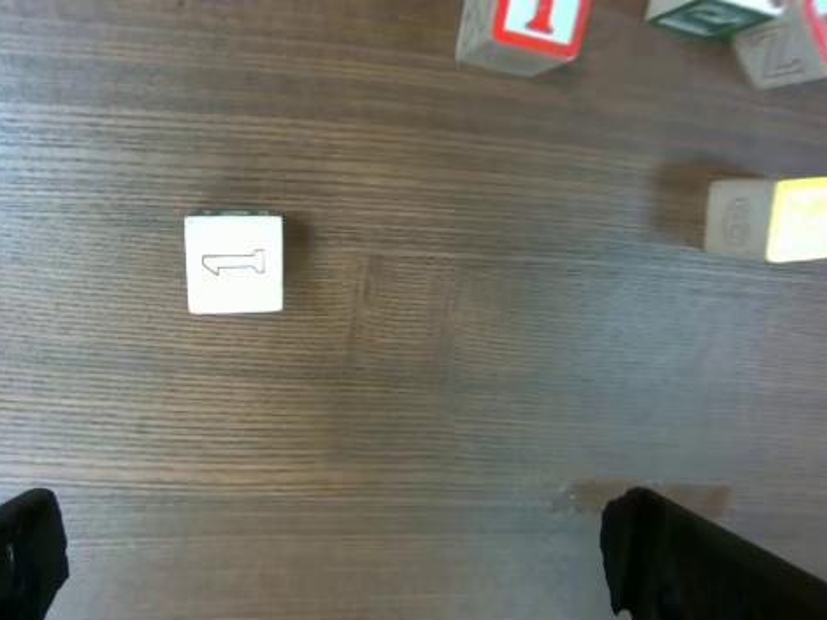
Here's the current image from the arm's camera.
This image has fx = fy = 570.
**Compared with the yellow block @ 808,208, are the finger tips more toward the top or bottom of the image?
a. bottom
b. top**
a. bottom

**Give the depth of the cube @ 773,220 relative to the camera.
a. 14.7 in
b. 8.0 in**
b. 8.0 in

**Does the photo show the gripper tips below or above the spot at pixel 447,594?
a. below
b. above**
b. above

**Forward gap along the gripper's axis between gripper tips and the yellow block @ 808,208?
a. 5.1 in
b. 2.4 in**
a. 5.1 in

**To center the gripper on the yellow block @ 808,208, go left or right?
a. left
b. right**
b. right

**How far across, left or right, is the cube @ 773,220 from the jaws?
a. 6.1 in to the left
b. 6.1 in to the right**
b. 6.1 in to the right

